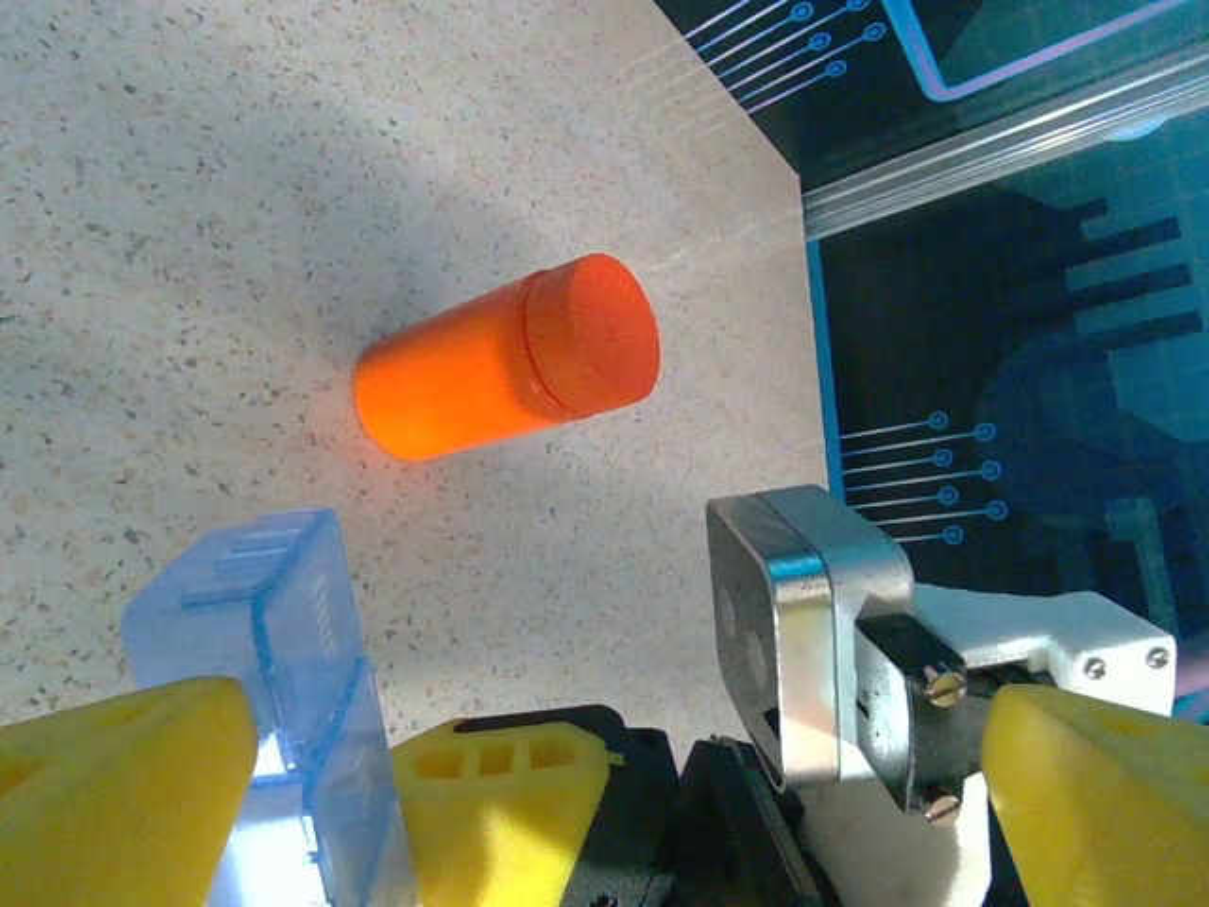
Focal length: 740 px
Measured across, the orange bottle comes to 0.049 metres.
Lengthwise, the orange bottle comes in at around 0.120 metres.
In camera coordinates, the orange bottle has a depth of 0.236 metres.
